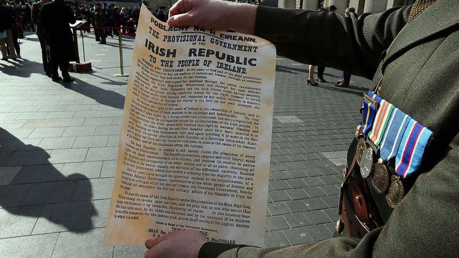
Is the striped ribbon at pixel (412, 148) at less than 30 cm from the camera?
Nope.

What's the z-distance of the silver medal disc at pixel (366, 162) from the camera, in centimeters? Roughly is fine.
~64 cm.

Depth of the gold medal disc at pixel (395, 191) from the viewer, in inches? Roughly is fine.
~22 in.

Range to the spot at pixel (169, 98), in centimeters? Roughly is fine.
~65 cm.

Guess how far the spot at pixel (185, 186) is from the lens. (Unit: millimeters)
~636 mm.

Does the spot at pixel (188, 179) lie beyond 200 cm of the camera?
Nope.

